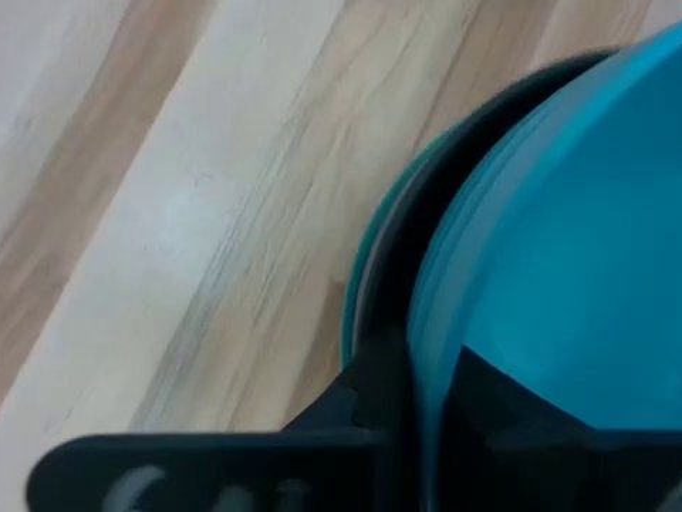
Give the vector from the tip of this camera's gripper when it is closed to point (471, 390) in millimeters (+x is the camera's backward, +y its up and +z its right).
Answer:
(40, 0, 4)

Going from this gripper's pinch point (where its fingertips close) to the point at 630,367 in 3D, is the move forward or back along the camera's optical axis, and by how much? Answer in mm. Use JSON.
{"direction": "forward", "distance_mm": 22}

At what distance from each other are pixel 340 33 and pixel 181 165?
8.8cm

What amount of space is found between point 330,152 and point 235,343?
0.292 ft

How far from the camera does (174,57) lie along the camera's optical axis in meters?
0.189

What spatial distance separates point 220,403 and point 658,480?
0.577ft

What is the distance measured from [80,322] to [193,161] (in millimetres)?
76

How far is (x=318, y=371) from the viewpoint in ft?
0.640

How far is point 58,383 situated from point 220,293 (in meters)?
0.069

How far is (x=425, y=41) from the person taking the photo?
206 mm

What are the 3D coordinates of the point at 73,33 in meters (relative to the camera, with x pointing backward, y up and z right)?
(-0.183, 0.086, -0.104)

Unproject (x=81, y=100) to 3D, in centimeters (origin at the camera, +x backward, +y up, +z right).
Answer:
(-18.3, 6.0, -10.1)

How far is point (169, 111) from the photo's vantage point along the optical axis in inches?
7.40

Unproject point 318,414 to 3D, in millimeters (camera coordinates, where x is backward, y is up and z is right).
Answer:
(-62, -21, -3)

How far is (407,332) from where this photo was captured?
96 millimetres

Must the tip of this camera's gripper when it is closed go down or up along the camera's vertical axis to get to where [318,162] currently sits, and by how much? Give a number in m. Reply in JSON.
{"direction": "up", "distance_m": 0.060}

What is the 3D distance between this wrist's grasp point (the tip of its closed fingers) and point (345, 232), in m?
0.095

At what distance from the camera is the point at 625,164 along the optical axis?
0.364 feet

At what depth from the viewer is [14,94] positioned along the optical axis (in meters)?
0.179

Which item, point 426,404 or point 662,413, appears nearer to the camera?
point 426,404

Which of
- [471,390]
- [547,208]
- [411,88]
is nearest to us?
[471,390]

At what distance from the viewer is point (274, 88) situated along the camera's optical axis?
19.5cm

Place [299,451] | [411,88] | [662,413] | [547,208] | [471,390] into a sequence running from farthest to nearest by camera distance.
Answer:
[411,88] > [662,413] > [547,208] > [471,390] > [299,451]

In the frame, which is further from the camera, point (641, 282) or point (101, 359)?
point (101, 359)

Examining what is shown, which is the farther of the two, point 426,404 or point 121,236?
point 121,236

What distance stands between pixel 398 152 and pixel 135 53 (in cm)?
11.4

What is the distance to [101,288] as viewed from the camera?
0.599 ft
